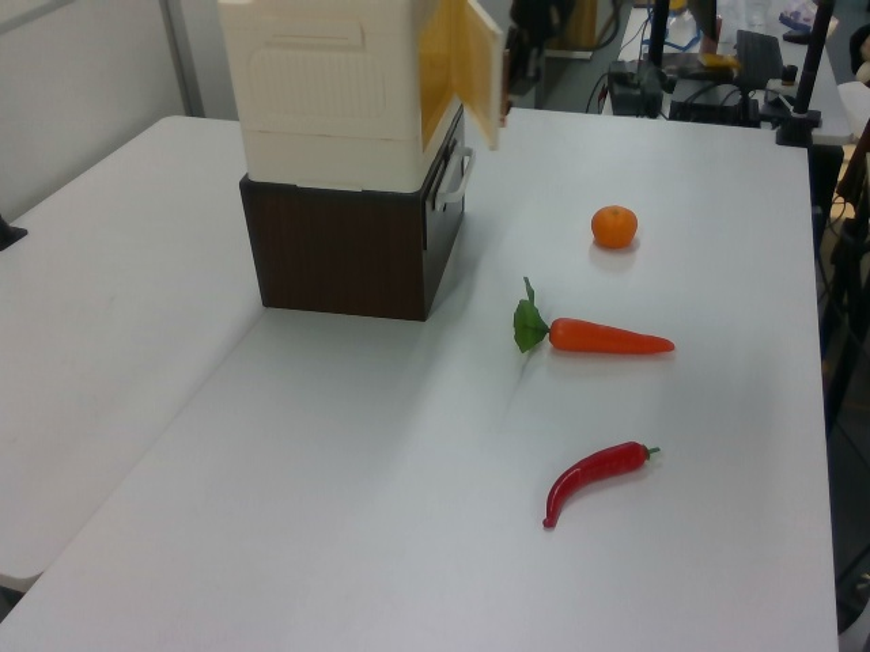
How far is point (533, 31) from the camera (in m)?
1.03
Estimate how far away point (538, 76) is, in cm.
104.8
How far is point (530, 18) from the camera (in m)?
1.02
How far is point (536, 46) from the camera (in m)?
1.04
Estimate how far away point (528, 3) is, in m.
1.02
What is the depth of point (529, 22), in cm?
102.6
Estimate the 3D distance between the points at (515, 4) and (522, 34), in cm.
4.8
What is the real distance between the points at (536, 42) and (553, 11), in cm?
4.3
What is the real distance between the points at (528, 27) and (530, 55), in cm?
3.4
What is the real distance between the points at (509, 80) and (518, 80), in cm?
4.3
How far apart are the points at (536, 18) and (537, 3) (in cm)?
1.8
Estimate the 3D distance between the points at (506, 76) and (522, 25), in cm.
9.5
